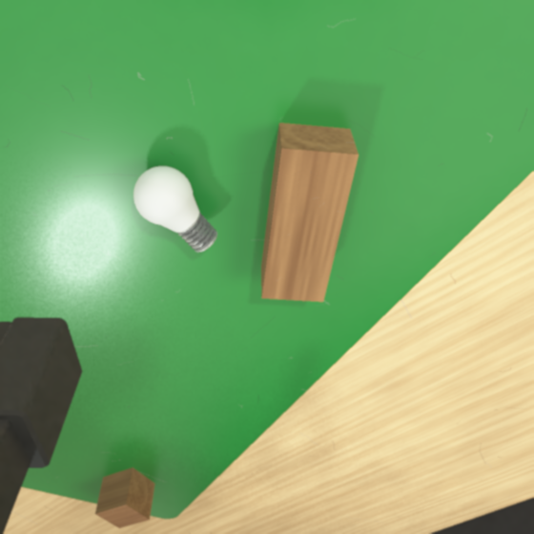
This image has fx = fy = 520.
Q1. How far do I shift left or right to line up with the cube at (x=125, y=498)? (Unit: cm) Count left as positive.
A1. 11.6

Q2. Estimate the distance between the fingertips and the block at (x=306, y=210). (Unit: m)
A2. 0.132

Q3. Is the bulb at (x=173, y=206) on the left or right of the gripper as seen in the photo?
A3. left

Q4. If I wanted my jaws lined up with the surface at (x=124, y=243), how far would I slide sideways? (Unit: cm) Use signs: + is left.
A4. 8.4

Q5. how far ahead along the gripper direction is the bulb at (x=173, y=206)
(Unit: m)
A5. 0.120

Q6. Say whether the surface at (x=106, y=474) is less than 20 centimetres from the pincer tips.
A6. no

